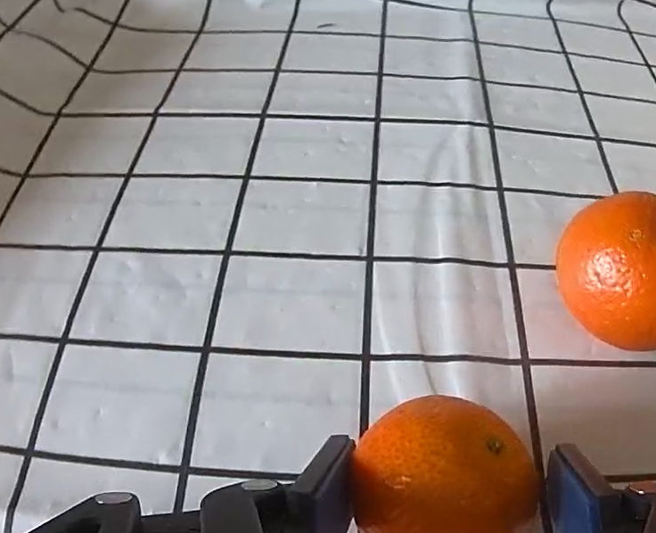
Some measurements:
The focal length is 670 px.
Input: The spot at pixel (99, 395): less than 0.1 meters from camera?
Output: no
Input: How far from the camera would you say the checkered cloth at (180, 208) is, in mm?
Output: Maybe 234 millimeters.
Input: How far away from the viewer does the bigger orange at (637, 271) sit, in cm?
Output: 16.3 centimeters, roughly.
